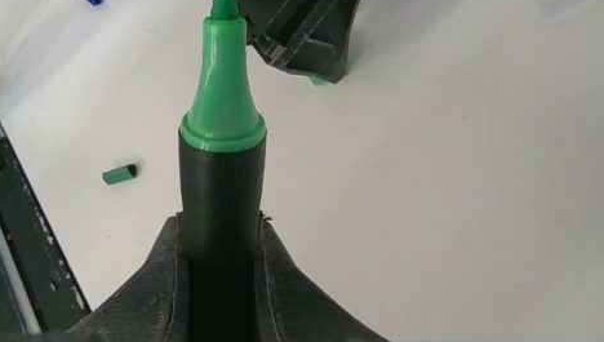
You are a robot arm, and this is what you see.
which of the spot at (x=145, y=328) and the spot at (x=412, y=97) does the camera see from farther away spot at (x=412, y=97)
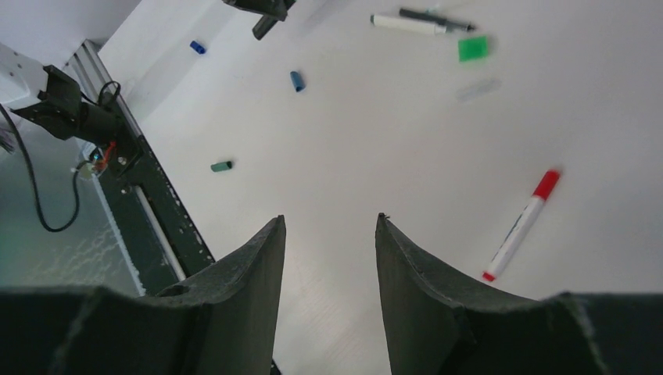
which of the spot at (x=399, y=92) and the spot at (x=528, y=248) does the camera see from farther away spot at (x=399, y=92)
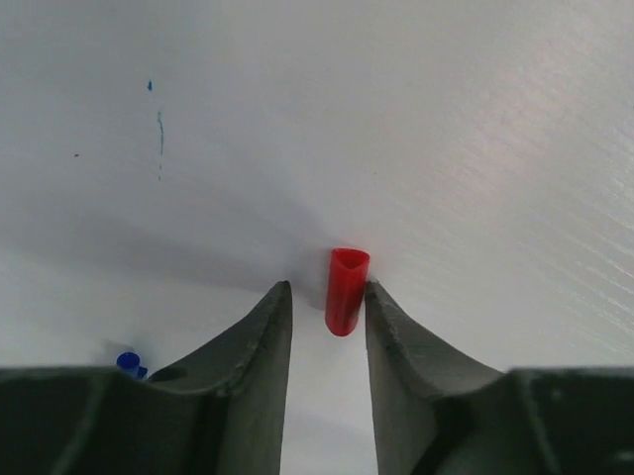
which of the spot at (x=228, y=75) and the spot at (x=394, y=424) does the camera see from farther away spot at (x=228, y=75)
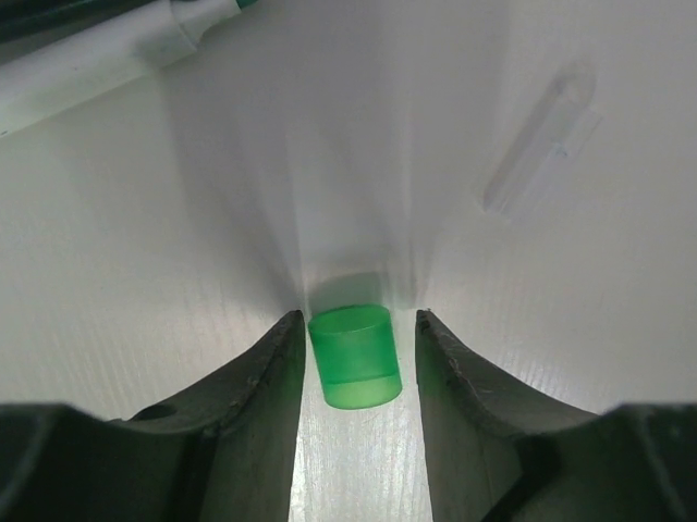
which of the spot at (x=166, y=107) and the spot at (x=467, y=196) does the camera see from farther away spot at (x=467, y=196)
